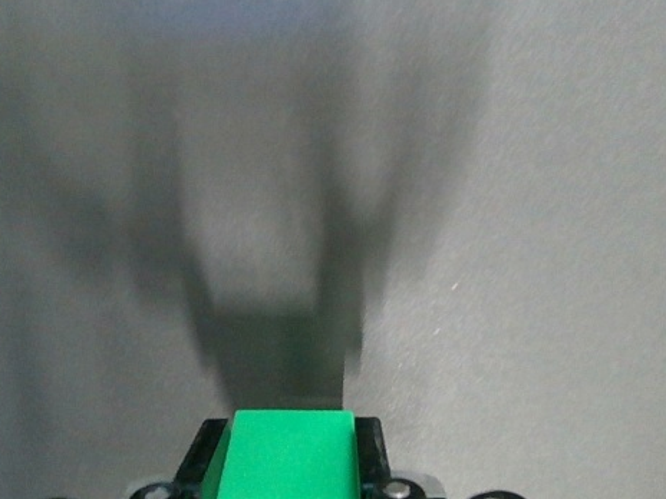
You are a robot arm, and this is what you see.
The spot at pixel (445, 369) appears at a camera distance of 18.1 cm.
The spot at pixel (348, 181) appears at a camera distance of 15.6 cm.
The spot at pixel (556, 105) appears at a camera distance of 14.8 cm.
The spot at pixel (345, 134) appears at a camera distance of 15.1 cm.
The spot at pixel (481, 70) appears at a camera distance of 14.4 cm.
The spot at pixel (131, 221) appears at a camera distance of 16.2 cm.
